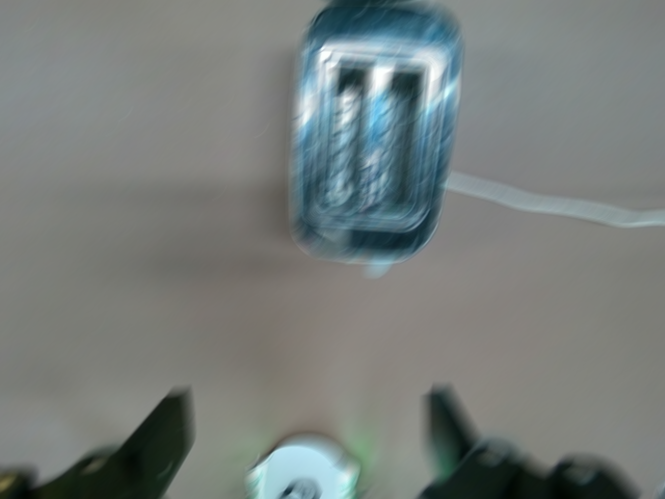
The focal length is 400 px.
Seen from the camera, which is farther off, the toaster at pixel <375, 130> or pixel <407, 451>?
pixel <407, 451>
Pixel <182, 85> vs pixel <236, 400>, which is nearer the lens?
pixel <182, 85>
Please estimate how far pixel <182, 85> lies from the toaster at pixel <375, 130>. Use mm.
312
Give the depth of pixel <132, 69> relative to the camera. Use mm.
540
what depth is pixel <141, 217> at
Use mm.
599
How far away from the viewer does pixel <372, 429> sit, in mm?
710
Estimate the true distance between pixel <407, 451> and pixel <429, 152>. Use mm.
565
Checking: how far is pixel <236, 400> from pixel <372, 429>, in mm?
245
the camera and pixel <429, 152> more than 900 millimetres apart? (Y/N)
N
